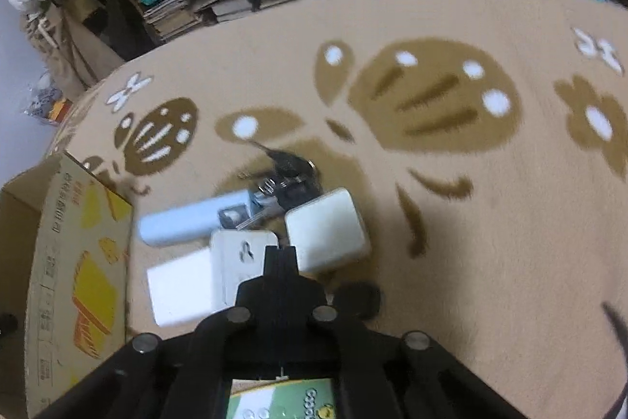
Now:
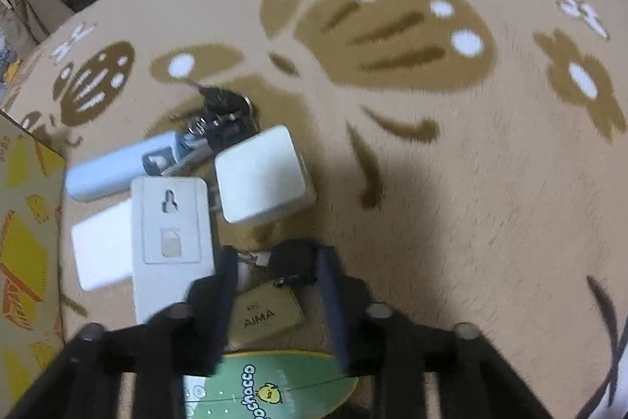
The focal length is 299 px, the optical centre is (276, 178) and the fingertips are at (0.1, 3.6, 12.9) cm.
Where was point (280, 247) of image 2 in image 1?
[340, 290]
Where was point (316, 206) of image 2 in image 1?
[371, 256]
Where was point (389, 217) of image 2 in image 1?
[431, 264]
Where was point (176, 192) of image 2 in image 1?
[251, 244]
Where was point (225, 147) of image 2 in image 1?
[294, 206]
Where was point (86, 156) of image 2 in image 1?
[156, 205]
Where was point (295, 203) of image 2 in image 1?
[355, 254]
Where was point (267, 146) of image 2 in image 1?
[332, 206]
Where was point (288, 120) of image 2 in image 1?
[347, 183]
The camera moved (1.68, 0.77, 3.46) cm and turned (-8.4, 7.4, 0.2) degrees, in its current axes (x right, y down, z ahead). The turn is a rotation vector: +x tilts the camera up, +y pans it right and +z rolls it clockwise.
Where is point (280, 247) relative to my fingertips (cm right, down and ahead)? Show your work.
Same point in image 1: (340, 290)
Lens distortion: too large to triangulate
Depth ≈ 16.5 cm
Right of the camera = (x - centre x) × depth / focal length = (280 - 276) × 16.5 / 299 = 0.2 cm
Down from the camera = (y - centre y) × depth / focal length = (247 - 178) × 16.5 / 299 = 3.8 cm
From the fingertips = (right, down, depth) - fingertips = (0.2, 3.8, 16.5) - (0.1, 3.6, 12.9) = (0.1, 0.2, 3.6) cm
Between the fingers? no
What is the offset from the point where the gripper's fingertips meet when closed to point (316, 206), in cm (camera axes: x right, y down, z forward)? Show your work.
Same point in image 1: (371, 256)
Lens distortion: too large to triangulate
Depth ≈ 17.3 cm
Right of the camera = (x - centre x) × depth / focal length = (316 - 276) × 17.3 / 299 = 2.3 cm
Down from the camera = (y - centre y) × depth / focal length = (206 - 178) × 17.3 / 299 = 1.6 cm
From the fingertips = (right, down, depth) - fingertips = (2.3, 1.6, 17.3) - (0.1, 3.6, 12.9) = (2.2, -2.0, 4.4) cm
Between the fingers? no
